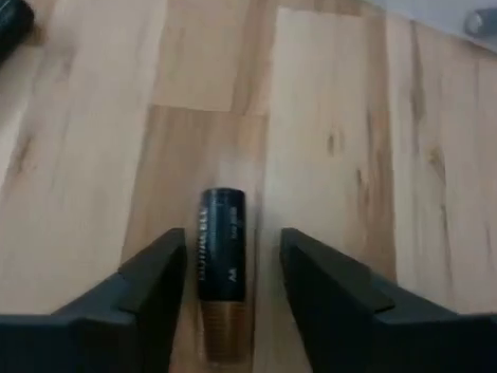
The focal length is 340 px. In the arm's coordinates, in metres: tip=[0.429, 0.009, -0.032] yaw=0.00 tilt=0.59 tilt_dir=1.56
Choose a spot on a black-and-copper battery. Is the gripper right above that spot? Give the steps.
Black-and-copper battery: pixel (222, 202)
Spot straight below the gripper: (237, 245)
Offset right in the picture ≈ -0.006 m
Offset up in the picture ≈ 0.009 m
Picture right, in the arm's axes = (cos(yaw), sin(yaw)) = (cos(0.00), sin(0.00)) = (1.000, 0.000)
Picture up, in the arm's axes = (-sin(yaw), cos(yaw)) = (0.000, 1.000)
Move = offset right × picture right + offset up × picture up = -0.006 × (1.000, 0.000) + 0.009 × (0.000, 1.000) = (-0.006, 0.009) m
Goal = tip + move = (0.429, 0.009) + (-0.006, 0.009) = (0.423, 0.018) m
Length of the move = √((-0.006)² + 0.009²) = 0.011 m
Lined up (within 0.02 m)? 0.011 < 0.02, so yes
